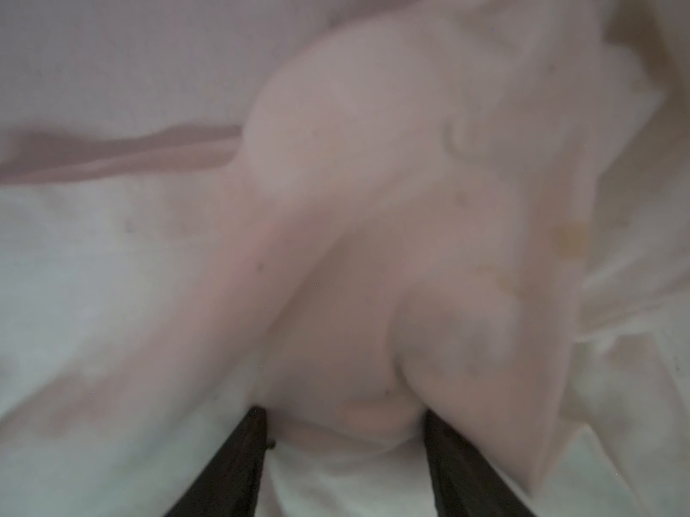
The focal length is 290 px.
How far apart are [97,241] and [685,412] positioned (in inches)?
7.56

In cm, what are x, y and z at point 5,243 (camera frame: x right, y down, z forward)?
(-9.4, -0.4, 8.0)

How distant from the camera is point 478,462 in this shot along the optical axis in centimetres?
6.8

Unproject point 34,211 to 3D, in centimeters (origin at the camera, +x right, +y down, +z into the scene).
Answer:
(-8.7, -1.2, 8.0)

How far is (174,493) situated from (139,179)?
0.097 meters

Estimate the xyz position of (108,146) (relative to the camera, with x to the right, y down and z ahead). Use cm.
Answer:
(-7.2, -3.2, 8.7)

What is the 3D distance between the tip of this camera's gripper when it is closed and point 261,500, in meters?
0.036

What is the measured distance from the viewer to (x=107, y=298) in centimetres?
8.4

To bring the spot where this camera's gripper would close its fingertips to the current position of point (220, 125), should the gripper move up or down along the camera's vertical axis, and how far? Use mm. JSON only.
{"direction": "up", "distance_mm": 89}

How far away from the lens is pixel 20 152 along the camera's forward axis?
3.40 inches

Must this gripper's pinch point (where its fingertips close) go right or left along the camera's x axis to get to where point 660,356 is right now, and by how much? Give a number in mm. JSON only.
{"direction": "right", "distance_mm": 107}

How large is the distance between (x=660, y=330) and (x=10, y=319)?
0.200 metres

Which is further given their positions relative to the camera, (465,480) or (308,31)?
(308,31)

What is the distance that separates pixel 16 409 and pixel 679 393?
0.682 ft

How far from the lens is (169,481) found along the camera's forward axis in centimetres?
9.6

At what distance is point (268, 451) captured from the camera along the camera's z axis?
3.73 inches

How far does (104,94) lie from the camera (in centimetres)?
8.8

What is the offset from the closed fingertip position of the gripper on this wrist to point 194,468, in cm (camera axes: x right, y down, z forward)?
(-4.8, 1.6, 0.2)

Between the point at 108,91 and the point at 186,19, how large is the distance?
3.2cm

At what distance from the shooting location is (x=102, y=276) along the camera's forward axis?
8.3 cm

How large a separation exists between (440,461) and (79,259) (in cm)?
11.4

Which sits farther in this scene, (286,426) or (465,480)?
(286,426)

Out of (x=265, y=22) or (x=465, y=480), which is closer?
(x=465, y=480)

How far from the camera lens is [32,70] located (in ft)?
0.286

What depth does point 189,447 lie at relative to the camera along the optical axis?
0.313ft
